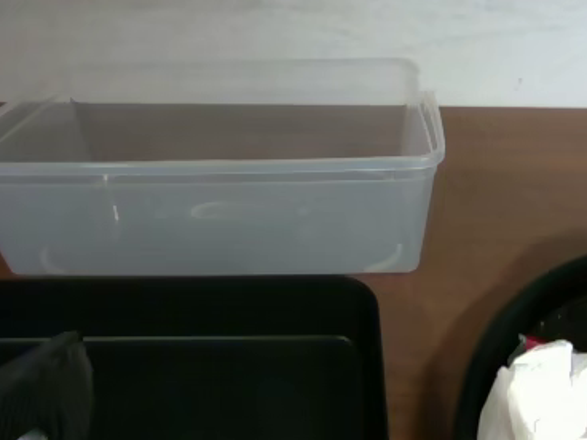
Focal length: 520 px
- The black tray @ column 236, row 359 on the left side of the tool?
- yes
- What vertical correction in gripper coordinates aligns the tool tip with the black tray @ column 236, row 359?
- Move 15.4 cm down.
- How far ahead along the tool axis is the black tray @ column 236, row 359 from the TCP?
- That'd be 14.9 cm.
